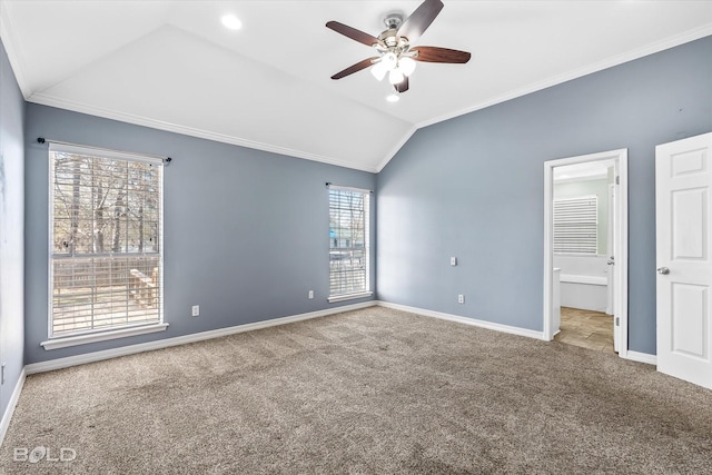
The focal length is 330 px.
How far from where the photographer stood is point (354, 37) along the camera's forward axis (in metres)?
2.42

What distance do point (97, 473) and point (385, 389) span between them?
1892mm

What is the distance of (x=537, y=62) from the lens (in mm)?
3518

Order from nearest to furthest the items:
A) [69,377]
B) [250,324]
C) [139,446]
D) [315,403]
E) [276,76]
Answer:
[139,446]
[315,403]
[69,377]
[276,76]
[250,324]

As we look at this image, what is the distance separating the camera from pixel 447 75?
3740mm

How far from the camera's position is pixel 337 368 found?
3.15m

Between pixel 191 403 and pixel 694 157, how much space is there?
4.67 metres

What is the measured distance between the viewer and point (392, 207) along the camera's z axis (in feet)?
19.1

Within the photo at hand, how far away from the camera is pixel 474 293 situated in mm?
4672

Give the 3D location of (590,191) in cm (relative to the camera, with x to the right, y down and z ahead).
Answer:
(458, -89, 638)

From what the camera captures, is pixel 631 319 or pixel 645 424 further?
pixel 631 319

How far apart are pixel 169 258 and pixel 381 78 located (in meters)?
3.05

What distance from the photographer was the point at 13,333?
8.25 feet

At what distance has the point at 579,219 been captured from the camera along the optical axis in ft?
21.1

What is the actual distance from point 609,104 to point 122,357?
5.86m

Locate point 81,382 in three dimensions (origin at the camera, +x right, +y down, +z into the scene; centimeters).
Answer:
(-240, 126, 285)

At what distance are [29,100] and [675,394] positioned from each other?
615 cm

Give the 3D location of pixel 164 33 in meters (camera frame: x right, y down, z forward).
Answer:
(-1.73, -1.83, 2.94)

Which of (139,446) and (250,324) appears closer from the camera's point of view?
(139,446)

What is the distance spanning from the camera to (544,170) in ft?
13.2

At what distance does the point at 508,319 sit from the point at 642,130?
8.38 feet

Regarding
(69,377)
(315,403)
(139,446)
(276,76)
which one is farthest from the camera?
(276,76)

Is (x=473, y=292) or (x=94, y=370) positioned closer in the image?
(x=94, y=370)
